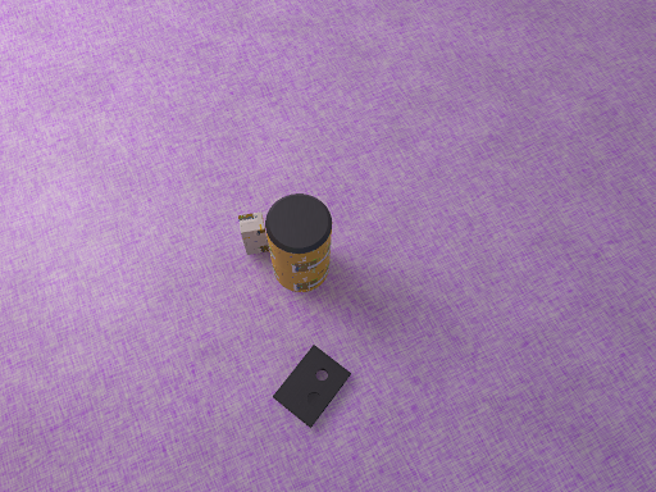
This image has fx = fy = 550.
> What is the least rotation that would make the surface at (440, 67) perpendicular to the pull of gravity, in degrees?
About 0°
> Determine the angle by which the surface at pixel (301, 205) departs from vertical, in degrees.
About 90°
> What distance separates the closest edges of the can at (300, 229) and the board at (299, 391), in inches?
About 2.5 in
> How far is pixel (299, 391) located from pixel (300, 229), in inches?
About 6.9 in
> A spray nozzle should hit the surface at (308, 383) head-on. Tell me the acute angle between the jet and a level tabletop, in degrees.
About 90°
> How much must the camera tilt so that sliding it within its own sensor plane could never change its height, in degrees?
About 24°
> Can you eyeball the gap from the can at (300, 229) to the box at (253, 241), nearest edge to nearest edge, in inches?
About 0.4 in
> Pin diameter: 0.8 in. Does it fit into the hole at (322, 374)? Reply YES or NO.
NO
